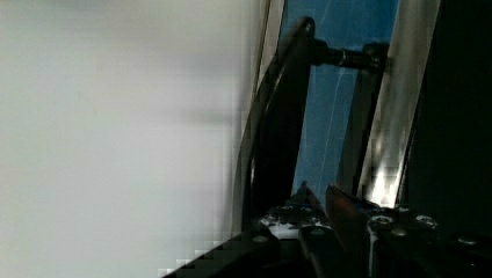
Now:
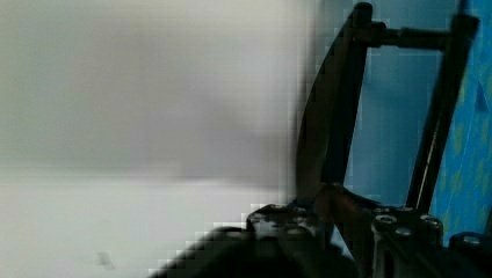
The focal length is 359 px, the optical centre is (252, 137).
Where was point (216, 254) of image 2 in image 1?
on the gripper
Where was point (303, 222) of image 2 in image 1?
on the gripper
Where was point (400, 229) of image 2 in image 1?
on the gripper
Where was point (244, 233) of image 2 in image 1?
on the gripper
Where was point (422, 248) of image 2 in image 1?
on the gripper
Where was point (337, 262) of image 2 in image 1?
on the gripper
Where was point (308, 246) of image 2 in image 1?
on the gripper
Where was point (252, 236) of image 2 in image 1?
on the gripper
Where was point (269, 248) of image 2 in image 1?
on the gripper
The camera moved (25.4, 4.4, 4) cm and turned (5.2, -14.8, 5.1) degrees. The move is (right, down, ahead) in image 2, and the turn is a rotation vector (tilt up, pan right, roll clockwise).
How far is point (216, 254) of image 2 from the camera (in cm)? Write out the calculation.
Match in image 1: it moves with the camera, so can't triangulate
Estimated depth: about 9.8 cm
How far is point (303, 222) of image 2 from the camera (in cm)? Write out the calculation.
Match in image 1: it moves with the camera, so can't triangulate
Estimated depth: about 12.1 cm
